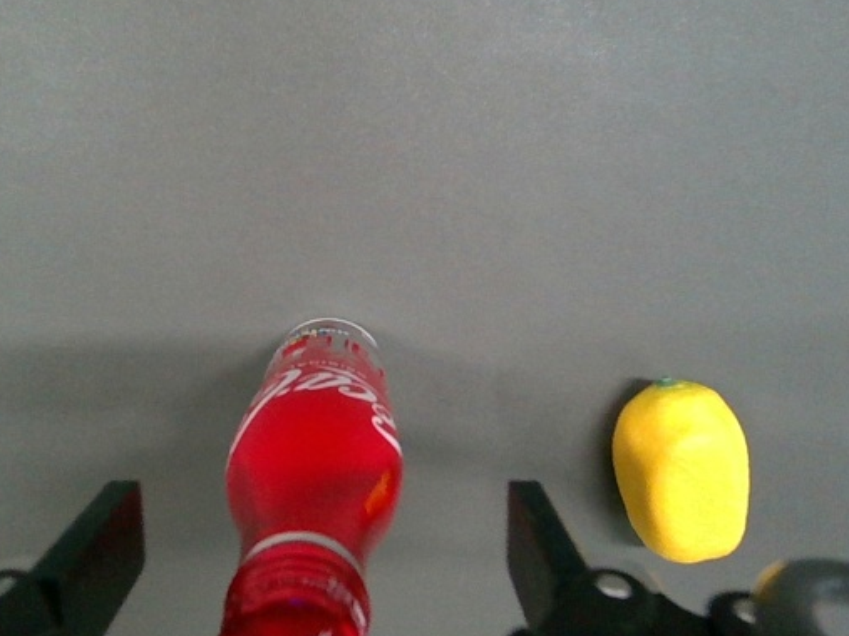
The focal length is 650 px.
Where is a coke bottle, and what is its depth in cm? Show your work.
Pixel: (313, 461)
Opposite edges: (228, 494), (395, 503)
Apparent span = √((395 - 228)² + (503 - 494)²) = 167 px
Actual span ≈ 4.4 cm
Distance = focal length × actual span / apparent span = 650 × 4.4 / 167 = 17.1 cm
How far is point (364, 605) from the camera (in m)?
0.128
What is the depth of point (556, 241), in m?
0.293
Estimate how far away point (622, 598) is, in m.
0.092
